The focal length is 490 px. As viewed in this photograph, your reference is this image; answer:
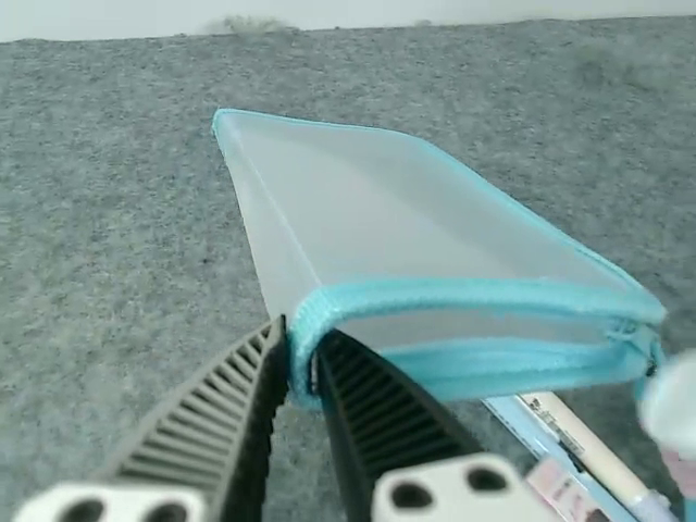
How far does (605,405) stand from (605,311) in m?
0.098

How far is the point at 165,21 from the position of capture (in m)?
0.414

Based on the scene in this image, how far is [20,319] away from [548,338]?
0.249 m

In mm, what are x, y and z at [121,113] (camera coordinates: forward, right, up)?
(369, -169, 112)

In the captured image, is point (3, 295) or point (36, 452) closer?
point (36, 452)

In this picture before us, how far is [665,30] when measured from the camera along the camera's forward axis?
1.556 ft

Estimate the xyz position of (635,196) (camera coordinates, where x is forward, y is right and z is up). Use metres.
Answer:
(0.307, 0.179, 0.042)

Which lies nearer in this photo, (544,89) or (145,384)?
(145,384)

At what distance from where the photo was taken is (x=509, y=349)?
0.151m

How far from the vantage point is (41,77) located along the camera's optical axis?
1.298 feet

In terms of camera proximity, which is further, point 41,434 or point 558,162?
point 558,162

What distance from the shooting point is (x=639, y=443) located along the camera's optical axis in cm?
21.0

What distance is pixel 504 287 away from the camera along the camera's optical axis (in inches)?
5.36

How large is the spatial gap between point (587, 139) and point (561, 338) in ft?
0.824

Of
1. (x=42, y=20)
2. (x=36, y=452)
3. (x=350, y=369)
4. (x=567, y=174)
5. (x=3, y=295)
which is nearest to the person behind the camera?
(x=350, y=369)

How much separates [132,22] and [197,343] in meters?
0.310

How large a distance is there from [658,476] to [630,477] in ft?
0.056

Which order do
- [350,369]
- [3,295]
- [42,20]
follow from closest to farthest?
[350,369]
[3,295]
[42,20]

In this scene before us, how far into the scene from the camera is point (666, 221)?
291 mm

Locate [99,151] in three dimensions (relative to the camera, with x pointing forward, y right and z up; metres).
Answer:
(0.340, -0.171, 0.077)

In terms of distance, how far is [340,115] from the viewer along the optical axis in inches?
14.81

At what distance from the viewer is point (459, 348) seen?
0.497 feet

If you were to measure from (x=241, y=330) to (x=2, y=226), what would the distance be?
0.169m
